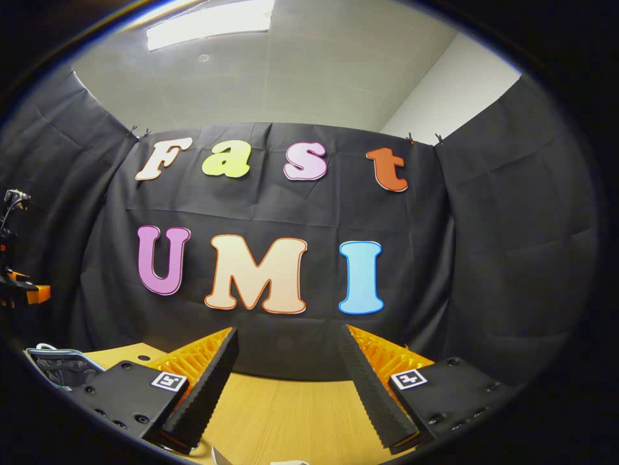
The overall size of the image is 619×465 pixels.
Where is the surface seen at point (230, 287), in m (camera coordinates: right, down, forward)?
(-0.287, 0.230, 0.694)

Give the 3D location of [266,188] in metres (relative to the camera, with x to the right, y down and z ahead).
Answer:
(-0.184, -0.219, 0.866)

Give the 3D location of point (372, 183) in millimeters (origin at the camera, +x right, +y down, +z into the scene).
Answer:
(297, -261, 913)

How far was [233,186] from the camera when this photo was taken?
2.745ft

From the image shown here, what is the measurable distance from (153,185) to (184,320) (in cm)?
73.0

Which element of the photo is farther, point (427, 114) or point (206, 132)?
point (427, 114)

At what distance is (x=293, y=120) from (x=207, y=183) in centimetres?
192.3

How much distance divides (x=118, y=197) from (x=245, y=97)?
6.139ft

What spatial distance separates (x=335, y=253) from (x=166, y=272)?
2.231ft

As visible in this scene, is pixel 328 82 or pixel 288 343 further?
pixel 328 82

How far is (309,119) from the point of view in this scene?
7.103ft

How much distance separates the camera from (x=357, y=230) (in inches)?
32.82

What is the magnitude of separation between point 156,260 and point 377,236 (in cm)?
92.5

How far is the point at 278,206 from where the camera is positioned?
32.84 inches

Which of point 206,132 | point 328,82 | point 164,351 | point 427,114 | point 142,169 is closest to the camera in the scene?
point 164,351

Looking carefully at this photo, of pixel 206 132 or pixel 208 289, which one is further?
pixel 206 132

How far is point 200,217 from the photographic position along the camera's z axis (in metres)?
0.751

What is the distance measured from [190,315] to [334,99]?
2.457m

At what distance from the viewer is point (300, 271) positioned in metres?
0.755

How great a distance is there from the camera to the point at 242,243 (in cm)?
75.2

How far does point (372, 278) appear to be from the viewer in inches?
30.12

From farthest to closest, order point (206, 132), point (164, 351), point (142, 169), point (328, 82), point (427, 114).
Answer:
point (328, 82), point (427, 114), point (206, 132), point (142, 169), point (164, 351)

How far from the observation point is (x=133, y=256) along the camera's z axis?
651 mm
